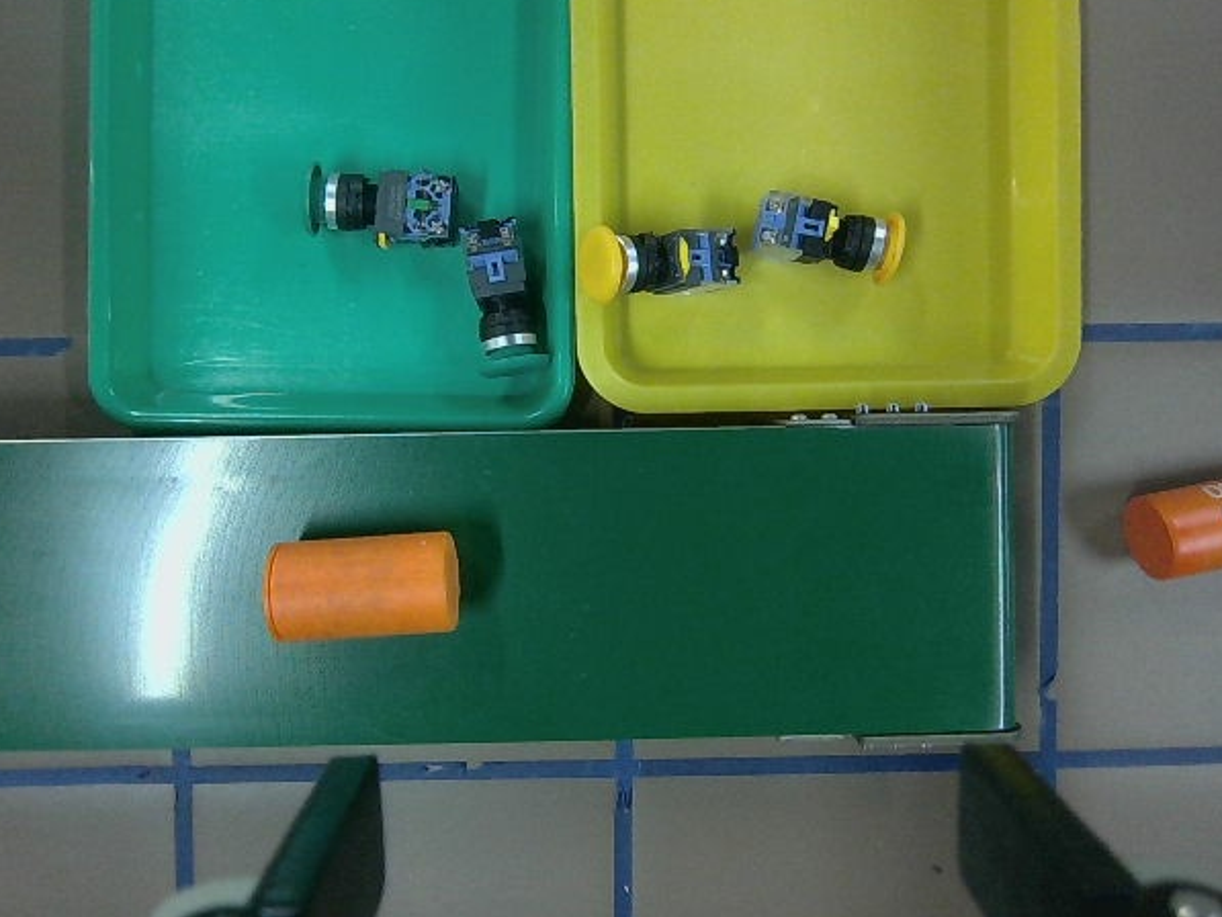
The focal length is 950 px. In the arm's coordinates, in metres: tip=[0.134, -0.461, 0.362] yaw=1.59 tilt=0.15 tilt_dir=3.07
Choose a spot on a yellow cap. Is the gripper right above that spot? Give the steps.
Yellow cap: pixel (600, 263)
Going straight down, the gripper lands at: (614, 570)
Error right in the picture ~ -0.003 m
Error up in the picture ~ 0.150 m
Picture right, in the arm's axes = (cos(yaw), sin(yaw)) = (cos(1.59), sin(1.59)) = (-0.019, 1.000)
Picture up, in the arm's axes = (-sin(yaw), cos(yaw)) = (-1.000, -0.019)
Move = error right * picture right + error up * picture up = -0.003 * (-0.019, 1.000) + 0.150 * (-1.000, -0.019) = (-0.150, -0.006) m
Goal = tip + move = (0.134, -0.461) + (-0.150, -0.006) = (-0.016, -0.467) m
Distance to move = sqrt((-0.150)**2 + (-0.006)**2) = 0.150 m
Lined up (within 0.02 m)? 0.150 >= 0.02, so no
